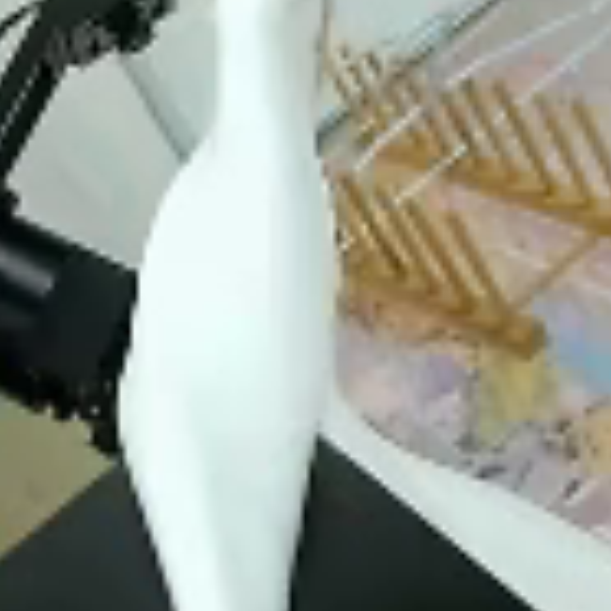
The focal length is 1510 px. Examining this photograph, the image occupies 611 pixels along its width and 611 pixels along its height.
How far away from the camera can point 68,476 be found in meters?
1.069

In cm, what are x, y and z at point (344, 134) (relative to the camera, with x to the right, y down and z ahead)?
(3.4, -14.7, 129.7)

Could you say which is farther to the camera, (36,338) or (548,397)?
(548,397)

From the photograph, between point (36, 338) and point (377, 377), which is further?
point (377, 377)

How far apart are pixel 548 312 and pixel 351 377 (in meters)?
0.134

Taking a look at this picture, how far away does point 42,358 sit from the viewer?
0.561m

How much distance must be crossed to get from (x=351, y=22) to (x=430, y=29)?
0.077m

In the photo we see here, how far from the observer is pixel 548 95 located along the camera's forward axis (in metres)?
1.184

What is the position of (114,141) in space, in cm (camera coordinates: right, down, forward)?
(-16.7, -14.4, 130.8)

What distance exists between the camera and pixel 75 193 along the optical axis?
4.313ft

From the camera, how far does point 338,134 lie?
1304 mm

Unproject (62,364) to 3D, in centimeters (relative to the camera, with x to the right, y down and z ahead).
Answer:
(-9.1, 2.2, 55.9)

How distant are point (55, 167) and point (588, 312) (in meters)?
0.563

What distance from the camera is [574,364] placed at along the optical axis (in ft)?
2.876

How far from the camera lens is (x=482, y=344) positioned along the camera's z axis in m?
0.935

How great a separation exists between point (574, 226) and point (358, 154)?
0.289 meters

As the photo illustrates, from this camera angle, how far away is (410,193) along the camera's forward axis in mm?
1146

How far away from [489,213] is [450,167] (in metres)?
0.097

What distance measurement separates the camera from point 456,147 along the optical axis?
1173 mm

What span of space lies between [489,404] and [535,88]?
402 millimetres
